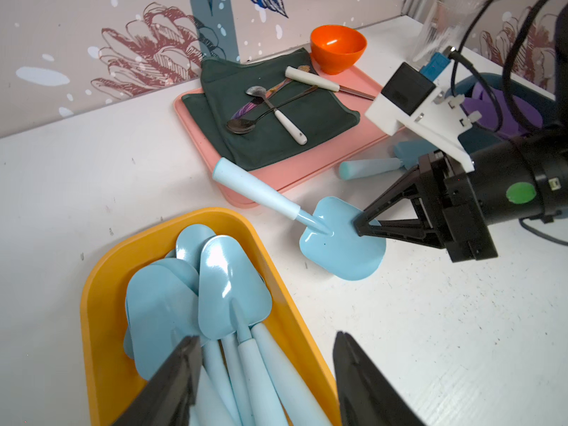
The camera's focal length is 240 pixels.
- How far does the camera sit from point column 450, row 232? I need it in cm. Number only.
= 20.6
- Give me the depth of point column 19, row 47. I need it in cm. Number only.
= 33.6
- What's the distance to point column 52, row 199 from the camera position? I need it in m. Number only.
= 0.311
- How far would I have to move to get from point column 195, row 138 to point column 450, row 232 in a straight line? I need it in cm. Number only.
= 35.7
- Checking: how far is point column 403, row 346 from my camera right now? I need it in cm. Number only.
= 26.8
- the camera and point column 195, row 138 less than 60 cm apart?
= yes
